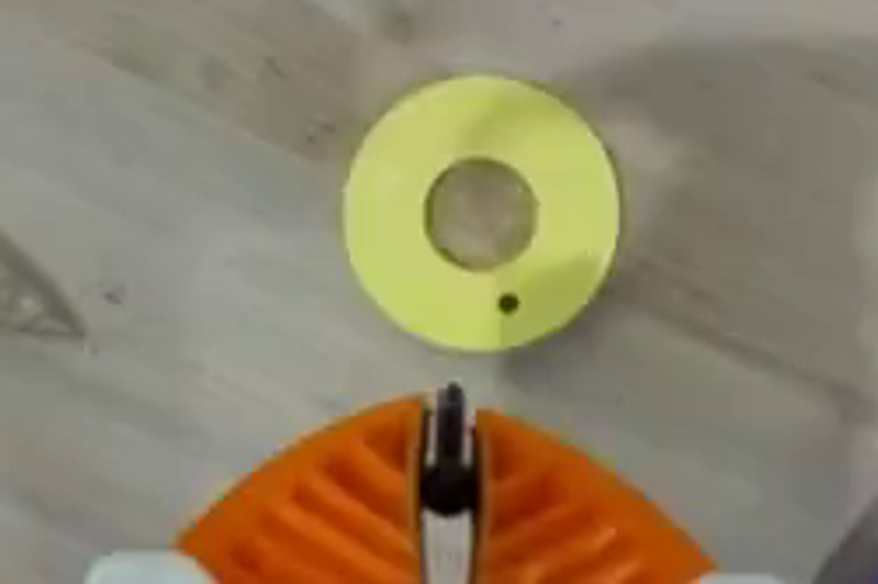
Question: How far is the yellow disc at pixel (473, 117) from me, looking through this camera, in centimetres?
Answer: It's about 40.2 cm away.

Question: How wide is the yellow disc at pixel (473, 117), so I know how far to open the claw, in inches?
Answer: About 3.4 in across.

